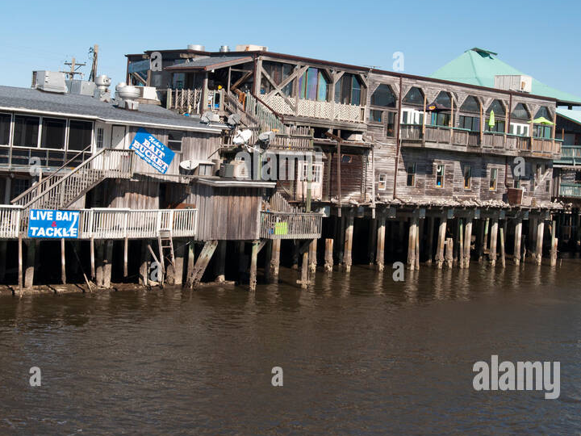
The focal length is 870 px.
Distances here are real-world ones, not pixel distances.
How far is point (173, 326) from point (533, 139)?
39.4 meters

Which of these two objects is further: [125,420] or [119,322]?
[119,322]

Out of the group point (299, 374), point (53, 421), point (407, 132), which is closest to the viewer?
point (53, 421)

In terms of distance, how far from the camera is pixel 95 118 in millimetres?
39501

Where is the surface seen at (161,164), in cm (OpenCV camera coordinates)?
(-620, -258, 4166)

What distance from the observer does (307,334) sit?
3490cm

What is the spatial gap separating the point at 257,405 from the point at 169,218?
16.2 metres

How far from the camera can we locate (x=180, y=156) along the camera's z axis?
141 ft

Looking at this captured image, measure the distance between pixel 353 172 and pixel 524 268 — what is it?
54.1ft

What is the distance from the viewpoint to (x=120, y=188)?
40.4 m

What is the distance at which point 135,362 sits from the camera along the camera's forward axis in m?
28.6

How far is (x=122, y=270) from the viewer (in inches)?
1732

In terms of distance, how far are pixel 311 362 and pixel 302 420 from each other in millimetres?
6286

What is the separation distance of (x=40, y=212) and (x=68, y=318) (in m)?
5.02

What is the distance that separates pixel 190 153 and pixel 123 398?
65.6ft

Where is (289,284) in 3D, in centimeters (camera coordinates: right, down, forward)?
(-7, 358, 4681)

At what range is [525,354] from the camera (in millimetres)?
33936

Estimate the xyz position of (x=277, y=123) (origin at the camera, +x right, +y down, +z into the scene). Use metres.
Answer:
(-0.70, -5.27, 48.17)

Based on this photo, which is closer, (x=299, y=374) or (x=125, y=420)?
(x=125, y=420)

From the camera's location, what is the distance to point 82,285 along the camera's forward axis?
130 ft

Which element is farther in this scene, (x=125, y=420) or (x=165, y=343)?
(x=165, y=343)

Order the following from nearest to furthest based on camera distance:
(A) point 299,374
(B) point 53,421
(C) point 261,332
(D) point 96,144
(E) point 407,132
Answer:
(B) point 53,421, (A) point 299,374, (C) point 261,332, (D) point 96,144, (E) point 407,132

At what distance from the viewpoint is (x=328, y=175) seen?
174 ft
